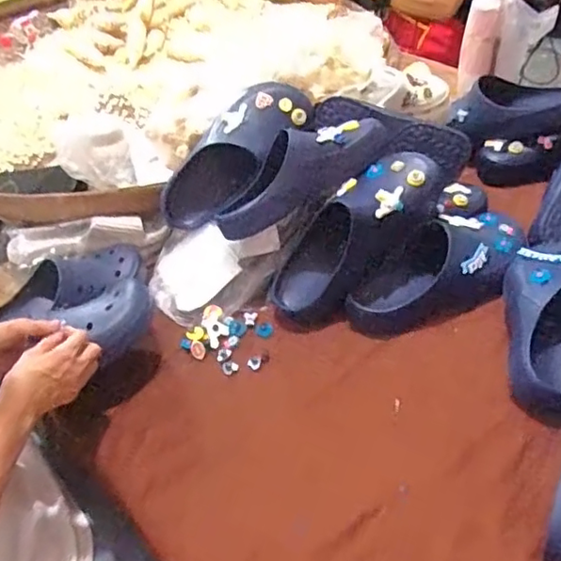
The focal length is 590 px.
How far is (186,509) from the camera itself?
0.70m

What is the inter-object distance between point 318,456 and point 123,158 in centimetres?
64.2

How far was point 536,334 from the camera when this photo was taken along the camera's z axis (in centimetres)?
73.9

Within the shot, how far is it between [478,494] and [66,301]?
59.5 centimetres

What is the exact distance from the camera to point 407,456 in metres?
0.71

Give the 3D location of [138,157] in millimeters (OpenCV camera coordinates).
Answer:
(-259, -225, 1086)

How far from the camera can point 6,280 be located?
3.252 ft

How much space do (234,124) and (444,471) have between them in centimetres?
58.7

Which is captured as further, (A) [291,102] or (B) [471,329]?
(A) [291,102]

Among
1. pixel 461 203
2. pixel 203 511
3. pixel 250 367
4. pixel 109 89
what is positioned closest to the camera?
pixel 203 511

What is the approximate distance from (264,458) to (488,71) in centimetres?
83.4

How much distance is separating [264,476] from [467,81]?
828 mm

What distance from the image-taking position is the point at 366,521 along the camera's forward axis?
0.67 meters

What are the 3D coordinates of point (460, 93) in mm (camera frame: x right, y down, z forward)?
(345, -357, 1135)

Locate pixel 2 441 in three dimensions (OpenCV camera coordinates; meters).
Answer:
(-0.291, 0.169, 0.621)

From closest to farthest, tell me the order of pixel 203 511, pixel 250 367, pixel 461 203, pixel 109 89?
1. pixel 203 511
2. pixel 250 367
3. pixel 461 203
4. pixel 109 89

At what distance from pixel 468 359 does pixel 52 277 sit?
60.0cm

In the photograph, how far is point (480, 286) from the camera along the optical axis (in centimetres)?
85.4

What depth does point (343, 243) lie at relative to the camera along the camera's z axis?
2.753 feet

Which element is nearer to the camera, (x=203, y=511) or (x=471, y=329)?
(x=203, y=511)

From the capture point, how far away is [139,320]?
2.608 feet

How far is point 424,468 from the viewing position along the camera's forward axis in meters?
0.70
